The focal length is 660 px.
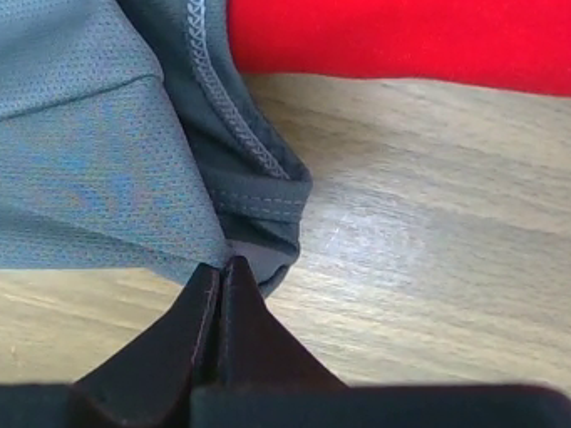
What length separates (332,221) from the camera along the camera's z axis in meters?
0.210

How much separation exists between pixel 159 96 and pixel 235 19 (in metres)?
0.028

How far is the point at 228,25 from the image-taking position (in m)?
0.157

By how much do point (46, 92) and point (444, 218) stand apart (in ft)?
0.406

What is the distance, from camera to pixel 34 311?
0.744 feet

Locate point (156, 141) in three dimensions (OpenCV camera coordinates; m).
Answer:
(-0.030, -0.017, 0.149)

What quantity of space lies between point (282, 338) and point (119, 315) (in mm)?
141

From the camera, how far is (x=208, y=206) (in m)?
0.151

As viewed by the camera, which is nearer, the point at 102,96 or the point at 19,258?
the point at 102,96

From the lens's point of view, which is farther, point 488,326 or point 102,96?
point 488,326

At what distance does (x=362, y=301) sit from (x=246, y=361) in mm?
136

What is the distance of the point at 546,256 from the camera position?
211mm

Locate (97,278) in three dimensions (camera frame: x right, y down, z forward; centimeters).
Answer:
(-6.4, 2.2, 22.1)

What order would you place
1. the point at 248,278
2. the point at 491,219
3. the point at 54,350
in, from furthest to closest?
the point at 54,350, the point at 491,219, the point at 248,278

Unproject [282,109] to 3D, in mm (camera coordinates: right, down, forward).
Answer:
(-1, -32, 198)

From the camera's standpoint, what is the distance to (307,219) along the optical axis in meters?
0.210

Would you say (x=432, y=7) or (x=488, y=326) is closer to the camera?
(x=432, y=7)

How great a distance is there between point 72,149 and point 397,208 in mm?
101

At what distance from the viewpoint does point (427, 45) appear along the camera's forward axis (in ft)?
0.518

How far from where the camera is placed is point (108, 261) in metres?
0.168

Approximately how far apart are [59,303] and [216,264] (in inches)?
4.24

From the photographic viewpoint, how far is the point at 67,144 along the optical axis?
0.158 meters

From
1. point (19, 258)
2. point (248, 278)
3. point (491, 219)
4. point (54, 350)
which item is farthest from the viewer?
point (54, 350)
